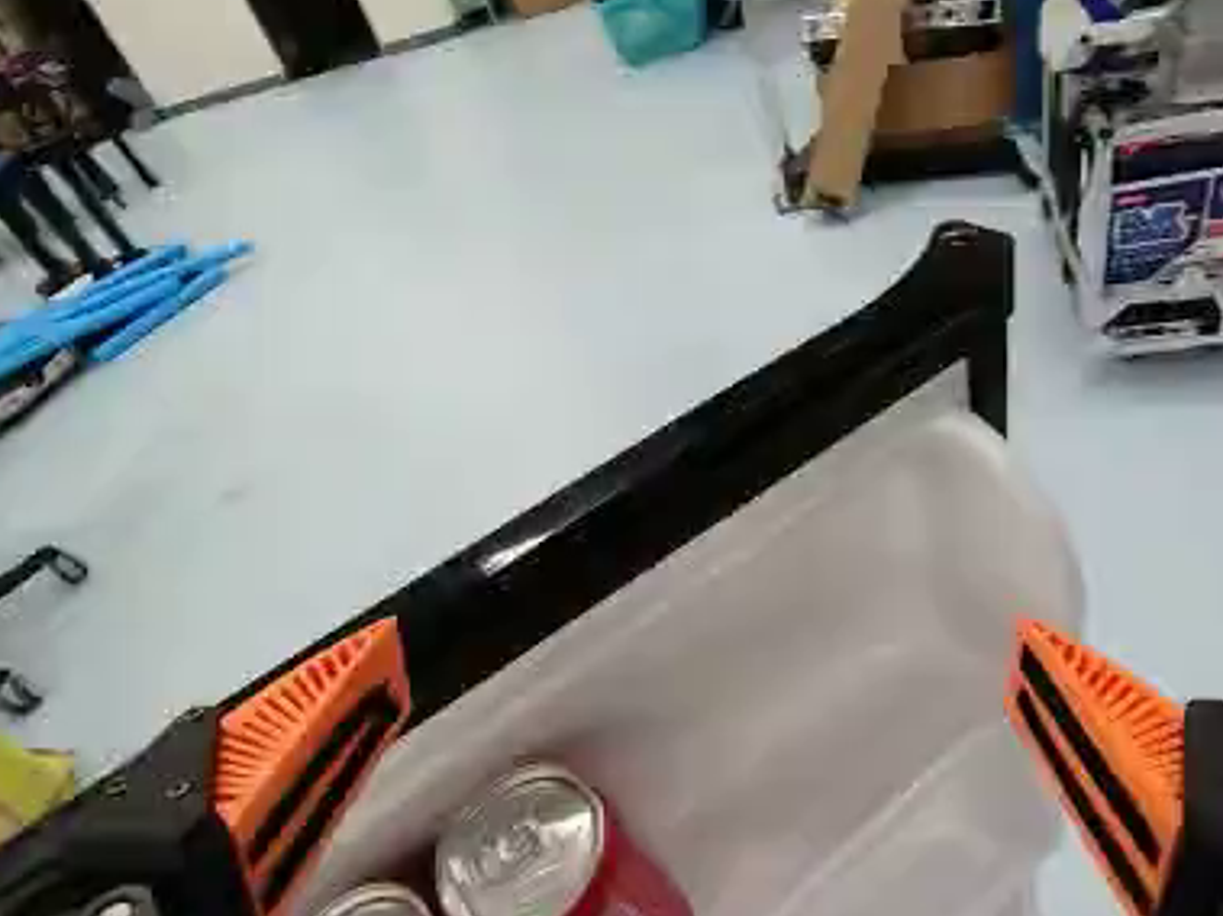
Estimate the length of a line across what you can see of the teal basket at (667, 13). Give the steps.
Physical size ~ 48.9 cm
Opposite edges: (608, 33), (706, 1)
Size in pixels = sqrt((706 - 608)**2 + (33 - 1)**2) = 103 px
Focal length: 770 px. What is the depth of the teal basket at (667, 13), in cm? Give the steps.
Distance = focal length * physical size / size in pixels = 770 * 48.9 / 103 = 365.6 cm
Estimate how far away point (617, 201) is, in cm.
260.6
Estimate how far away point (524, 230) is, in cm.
263.0
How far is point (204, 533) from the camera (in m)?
1.744
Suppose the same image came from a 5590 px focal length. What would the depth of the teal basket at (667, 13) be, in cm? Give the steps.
Distance = focal length * physical size / size in pixels = 5590 * 48.9 / 103 = 2653.9 cm
